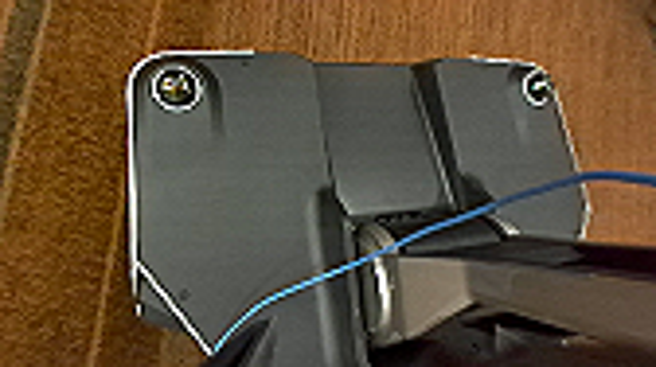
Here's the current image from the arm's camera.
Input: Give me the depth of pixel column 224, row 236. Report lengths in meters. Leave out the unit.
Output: 0.393
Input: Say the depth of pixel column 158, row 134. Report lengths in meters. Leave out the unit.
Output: 0.399
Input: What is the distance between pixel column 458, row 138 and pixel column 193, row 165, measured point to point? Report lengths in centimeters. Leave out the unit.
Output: 36.2
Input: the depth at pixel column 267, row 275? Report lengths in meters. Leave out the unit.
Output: 0.390
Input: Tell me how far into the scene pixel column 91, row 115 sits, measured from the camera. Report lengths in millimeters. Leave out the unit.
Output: 625
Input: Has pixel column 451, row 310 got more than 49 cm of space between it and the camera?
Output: no
